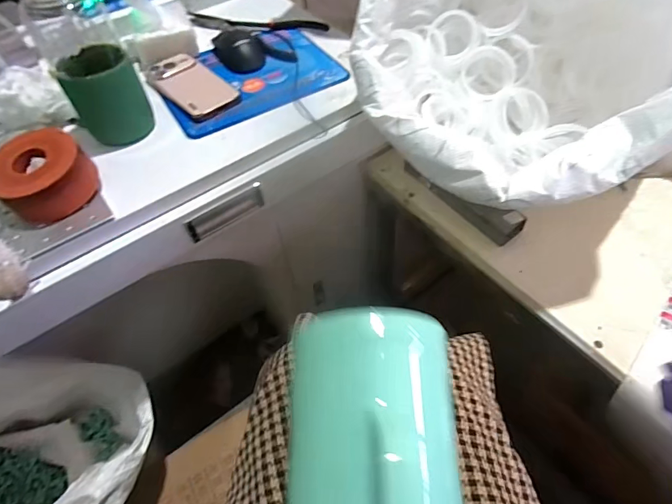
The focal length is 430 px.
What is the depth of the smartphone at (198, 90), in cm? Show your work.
Edge pixels: (159, 61), (222, 109)
Real span across the line of sight: about 11.6 cm
Span in pixels = sqrt((222 - 159)^2 + (109 - 61)^2) = 79 px
Distance from the camera = focal length * real span / span in pixels = 430 * 11.6 / 79 = 63.1 cm
